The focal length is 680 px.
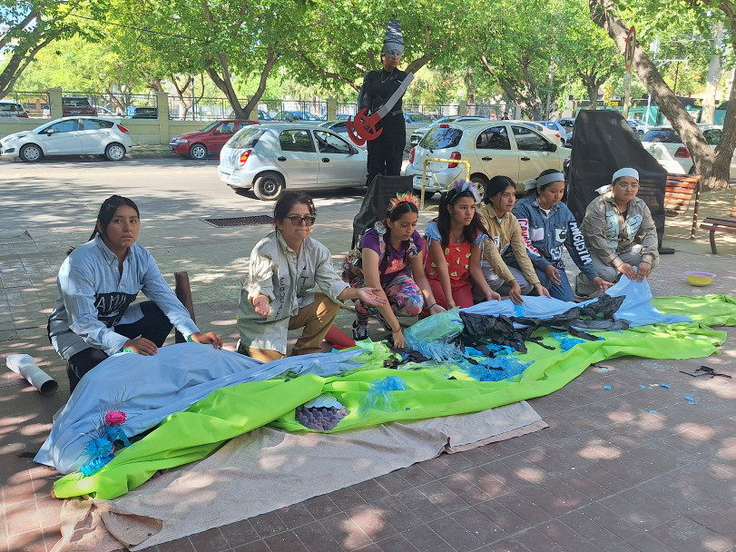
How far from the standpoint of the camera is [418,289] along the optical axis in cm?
522

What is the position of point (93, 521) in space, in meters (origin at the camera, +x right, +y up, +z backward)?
(-1.15, -1.03, -2.85)

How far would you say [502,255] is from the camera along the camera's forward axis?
233 inches

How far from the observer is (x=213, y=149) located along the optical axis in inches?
936

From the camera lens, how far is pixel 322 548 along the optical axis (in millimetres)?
2793

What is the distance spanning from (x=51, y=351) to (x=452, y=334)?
2902 mm

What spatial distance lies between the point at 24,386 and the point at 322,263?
205 cm

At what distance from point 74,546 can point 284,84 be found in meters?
79.1

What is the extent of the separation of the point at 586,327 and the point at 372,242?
6.25 feet

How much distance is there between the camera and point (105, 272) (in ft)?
13.0

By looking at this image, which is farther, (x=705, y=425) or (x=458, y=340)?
(x=458, y=340)

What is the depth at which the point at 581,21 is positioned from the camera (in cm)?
3303

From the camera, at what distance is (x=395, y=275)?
17.4 ft

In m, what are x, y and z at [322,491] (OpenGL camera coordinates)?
(-0.21, -1.01, -3.19)

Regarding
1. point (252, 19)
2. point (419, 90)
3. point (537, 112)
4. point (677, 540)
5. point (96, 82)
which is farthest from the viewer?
point (419, 90)

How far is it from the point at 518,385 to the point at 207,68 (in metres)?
24.2

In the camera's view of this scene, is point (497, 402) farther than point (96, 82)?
No

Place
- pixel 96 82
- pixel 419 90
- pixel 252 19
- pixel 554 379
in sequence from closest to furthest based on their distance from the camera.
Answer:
pixel 554 379 → pixel 252 19 → pixel 96 82 → pixel 419 90

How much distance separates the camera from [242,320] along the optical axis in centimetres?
460

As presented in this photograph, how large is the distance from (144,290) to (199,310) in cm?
183

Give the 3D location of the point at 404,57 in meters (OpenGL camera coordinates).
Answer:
(1.36, 8.18, -25.53)

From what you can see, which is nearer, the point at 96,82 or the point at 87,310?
the point at 87,310

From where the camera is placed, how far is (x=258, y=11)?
23234 mm
